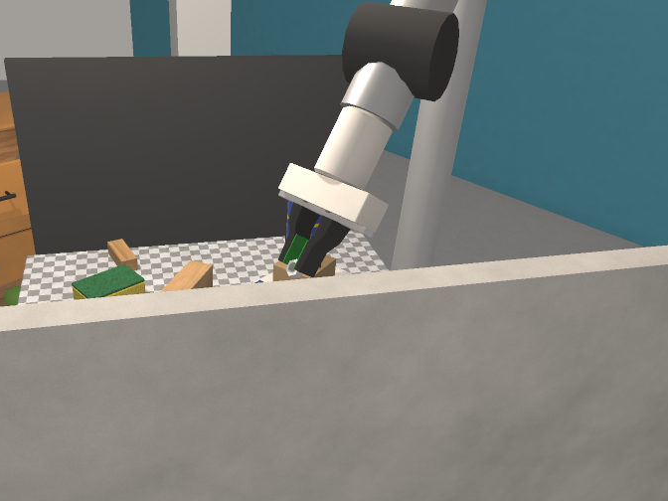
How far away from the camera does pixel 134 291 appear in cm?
119.7

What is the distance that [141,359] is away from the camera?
310 mm

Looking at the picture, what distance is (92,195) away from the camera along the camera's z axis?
147.3 cm

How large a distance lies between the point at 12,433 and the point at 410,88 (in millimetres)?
450

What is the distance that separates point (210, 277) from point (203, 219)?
16.44 inches

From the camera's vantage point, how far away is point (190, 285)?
1.128 m

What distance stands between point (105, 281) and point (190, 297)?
936 millimetres

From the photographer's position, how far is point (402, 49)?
0.595 metres

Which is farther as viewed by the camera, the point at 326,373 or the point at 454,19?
the point at 454,19

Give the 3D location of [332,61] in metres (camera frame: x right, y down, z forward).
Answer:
(-0.004, -0.429, 1.492)

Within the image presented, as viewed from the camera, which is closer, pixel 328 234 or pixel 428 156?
pixel 328 234

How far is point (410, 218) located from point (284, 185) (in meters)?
0.351

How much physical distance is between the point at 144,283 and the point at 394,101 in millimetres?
751

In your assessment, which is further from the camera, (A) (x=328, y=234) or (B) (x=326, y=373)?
(A) (x=328, y=234)

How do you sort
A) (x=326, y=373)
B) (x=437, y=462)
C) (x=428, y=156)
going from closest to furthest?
(x=326, y=373) → (x=437, y=462) → (x=428, y=156)

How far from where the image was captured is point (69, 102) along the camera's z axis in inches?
53.56

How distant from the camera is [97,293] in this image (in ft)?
3.768

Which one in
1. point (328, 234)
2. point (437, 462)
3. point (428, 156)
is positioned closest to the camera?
point (437, 462)

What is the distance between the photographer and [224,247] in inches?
55.29

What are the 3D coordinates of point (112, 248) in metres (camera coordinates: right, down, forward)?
(-0.447, -0.005, 1.306)

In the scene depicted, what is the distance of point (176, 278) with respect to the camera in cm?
114.4

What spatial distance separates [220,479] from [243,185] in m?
1.252

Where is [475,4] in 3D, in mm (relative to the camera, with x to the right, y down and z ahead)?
(180, -314, 851)
